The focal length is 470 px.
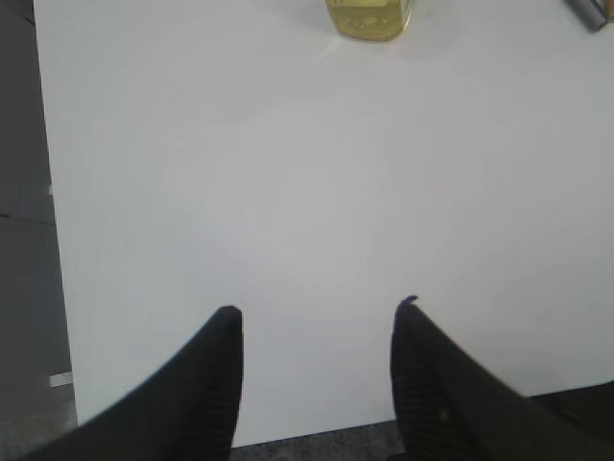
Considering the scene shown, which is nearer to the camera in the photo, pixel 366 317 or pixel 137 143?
pixel 366 317

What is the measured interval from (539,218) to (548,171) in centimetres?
3.4

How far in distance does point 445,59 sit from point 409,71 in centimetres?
2.8

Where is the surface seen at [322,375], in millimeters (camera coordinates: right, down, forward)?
(11, 120, 354)

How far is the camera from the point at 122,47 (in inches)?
17.09

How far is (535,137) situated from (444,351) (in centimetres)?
29.8

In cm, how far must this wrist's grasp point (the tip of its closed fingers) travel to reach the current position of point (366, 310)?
24.0

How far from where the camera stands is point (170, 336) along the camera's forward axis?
0.39 m

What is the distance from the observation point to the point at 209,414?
0.290 ft

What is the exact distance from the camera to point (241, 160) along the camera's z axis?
0.39 m

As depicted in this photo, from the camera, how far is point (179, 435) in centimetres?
6.9

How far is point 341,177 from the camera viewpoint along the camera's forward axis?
1.218 feet

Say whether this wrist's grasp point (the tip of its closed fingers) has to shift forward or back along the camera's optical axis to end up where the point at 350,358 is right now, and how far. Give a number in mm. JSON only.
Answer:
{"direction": "forward", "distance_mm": 231}

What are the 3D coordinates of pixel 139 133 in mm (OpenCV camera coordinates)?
(-148, -71, 417)

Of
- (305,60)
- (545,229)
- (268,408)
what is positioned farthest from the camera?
(305,60)

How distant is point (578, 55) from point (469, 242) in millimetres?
157

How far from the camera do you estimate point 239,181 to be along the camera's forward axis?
1.279 feet

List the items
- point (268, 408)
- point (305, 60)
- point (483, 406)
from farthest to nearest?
point (305, 60) → point (268, 408) → point (483, 406)

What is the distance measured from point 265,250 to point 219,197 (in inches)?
2.37

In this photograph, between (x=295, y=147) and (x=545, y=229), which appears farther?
(x=295, y=147)

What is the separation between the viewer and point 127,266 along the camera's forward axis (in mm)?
403

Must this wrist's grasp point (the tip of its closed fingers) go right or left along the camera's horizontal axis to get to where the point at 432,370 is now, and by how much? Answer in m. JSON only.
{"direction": "right", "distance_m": 0.021}

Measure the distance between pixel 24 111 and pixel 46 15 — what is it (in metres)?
0.62

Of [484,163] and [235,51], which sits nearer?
[484,163]

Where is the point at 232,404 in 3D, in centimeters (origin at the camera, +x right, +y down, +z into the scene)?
(-1.7, 4.3, 10.8)

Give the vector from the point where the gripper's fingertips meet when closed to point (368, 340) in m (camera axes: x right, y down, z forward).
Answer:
(0.043, 0.061, 0.230)

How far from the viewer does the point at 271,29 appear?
0.40m
